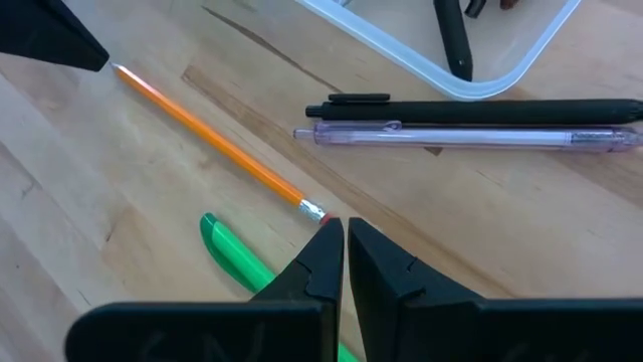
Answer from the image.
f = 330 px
Would a move to the left bring the gripper in line with the orange pencil at pixel <259, 171>? (yes/no) Yes.
Does the direction the gripper faces take it within 0.036 metres of the green marker at pixel <231, 252>? (yes/no) No.
if the hand moves 0.1 metres straight ahead, does it still fall short of the green marker at pixel <231, 252>
(yes/no) No.
How far apart are the jaw tips and the black pen at pixel <349, 107>? 0.072 metres.
